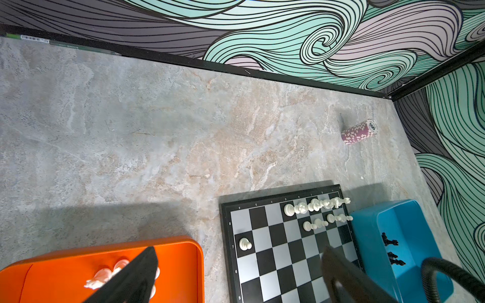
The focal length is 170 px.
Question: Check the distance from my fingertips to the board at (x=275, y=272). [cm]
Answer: 22.8 centimetres

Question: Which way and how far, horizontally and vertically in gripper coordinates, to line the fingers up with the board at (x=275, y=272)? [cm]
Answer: right: 6.1 centimetres, down: 19.3 centimetres

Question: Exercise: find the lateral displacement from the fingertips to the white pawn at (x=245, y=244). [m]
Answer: right: 0.011 metres

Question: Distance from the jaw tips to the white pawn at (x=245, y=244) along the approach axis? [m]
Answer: 0.113 metres

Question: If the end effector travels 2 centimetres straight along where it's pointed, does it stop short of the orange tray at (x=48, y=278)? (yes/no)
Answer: yes

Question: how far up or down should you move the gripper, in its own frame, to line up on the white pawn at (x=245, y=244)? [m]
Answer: down: 0.140 metres

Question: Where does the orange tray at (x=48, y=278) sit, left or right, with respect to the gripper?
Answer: left

